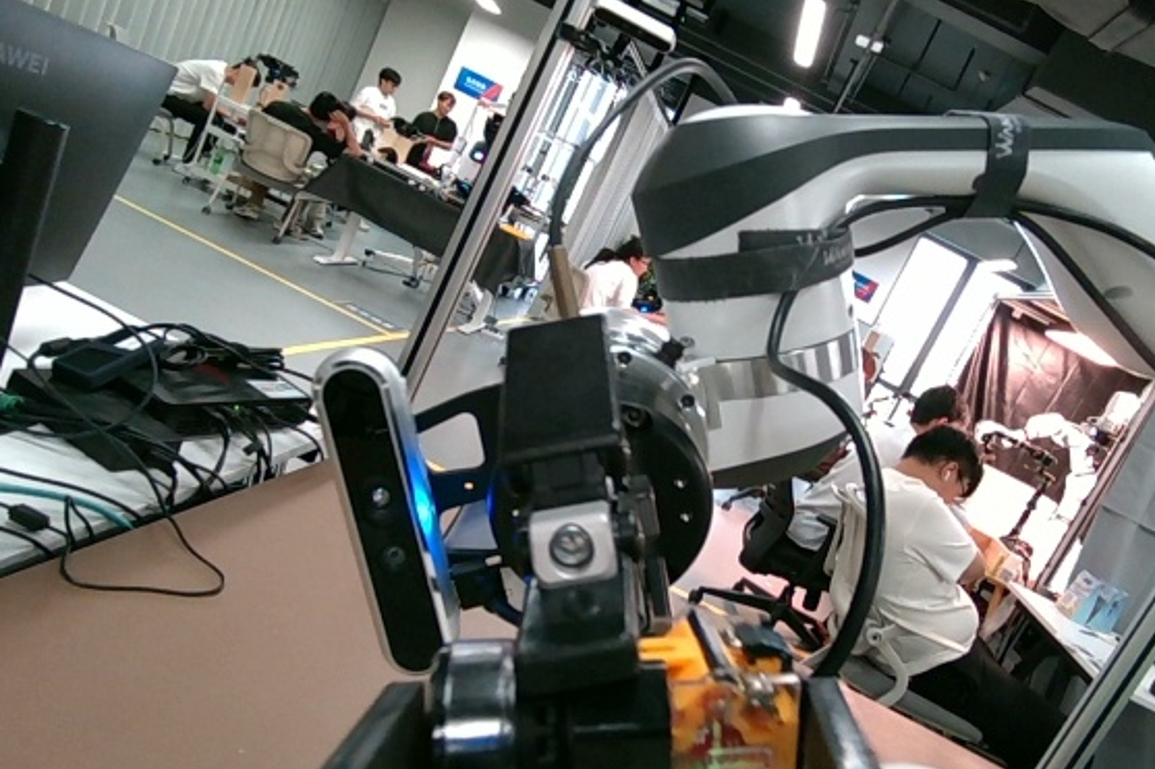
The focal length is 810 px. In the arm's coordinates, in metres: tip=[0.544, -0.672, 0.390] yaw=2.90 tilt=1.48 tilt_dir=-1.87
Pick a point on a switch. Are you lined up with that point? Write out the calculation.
Switch: pixel (735, 743)
Where the gripper would land, going straight down: (619, 710)
Error right in the picture: about 0.016 m
Error up in the picture: about -0.023 m
Picture right, in the arm's axes = (cos(yaw), sin(yaw)) = (cos(2.90), sin(2.90)) = (-0.971, 0.239)
Picture up, in the arm's axes = (-sin(yaw), cos(yaw)) = (-0.239, -0.971)
Move = error right * picture right + error up * picture up = 0.016 * (-0.971, 0.239) + (-0.023) * (-0.239, -0.971) = (-0.010, 0.026) m
Target = tip + move = (0.544, -0.672) + (-0.010, 0.026) = (0.534, -0.646) m
Length of the move = sqrt((-0.010)^2 + 0.026^2) = 0.028 m
Lined up (within 0.02 m)? 0.028 >= 0.02, so no
